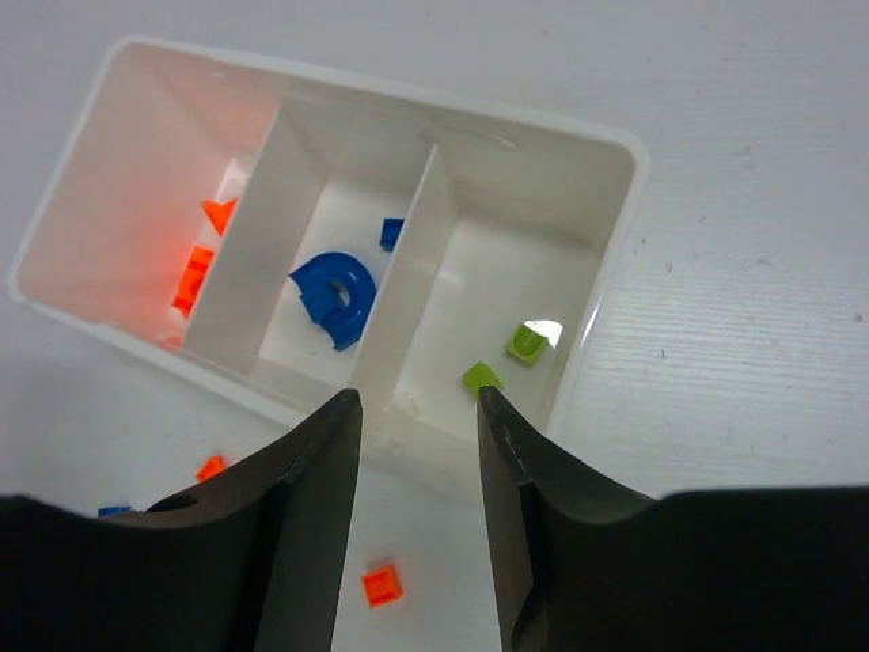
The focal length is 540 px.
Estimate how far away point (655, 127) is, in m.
0.284
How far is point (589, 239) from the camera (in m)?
0.272
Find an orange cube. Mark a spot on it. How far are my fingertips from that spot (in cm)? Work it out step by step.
Where the fingertips would meet: pixel (418, 399), depth ≈ 14.9 cm
Orange cube: pixel (383, 586), depth ≈ 26.8 cm
Ahead = object depth - fingertip depth = 26.8 - 14.9 = 11.9 cm
Right of the fingertips ≈ -2.2 cm
Down from the fingertips ≈ 10.9 cm
Straight-line distance = √(ahead² + right² + down²) = √(11.9² + (-2.2)² + 10.9²) = 16.3 cm
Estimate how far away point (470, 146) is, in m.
0.230
